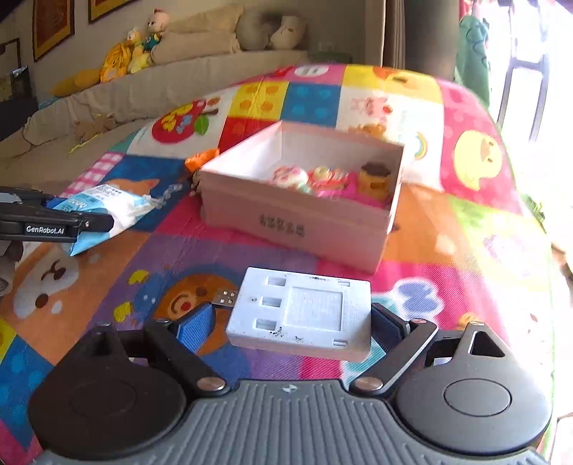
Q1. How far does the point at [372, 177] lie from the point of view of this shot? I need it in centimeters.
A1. Roughly 31.1 cm.

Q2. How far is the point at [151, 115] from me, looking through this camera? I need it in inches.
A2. Its depth is about 43.1 in.

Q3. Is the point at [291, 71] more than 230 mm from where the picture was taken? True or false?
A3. true

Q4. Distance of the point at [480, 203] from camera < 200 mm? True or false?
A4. false

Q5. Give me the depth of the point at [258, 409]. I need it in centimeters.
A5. The point at [258, 409] sits about 4.8 cm away.

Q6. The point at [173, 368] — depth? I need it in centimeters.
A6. 6.2 cm from the camera.

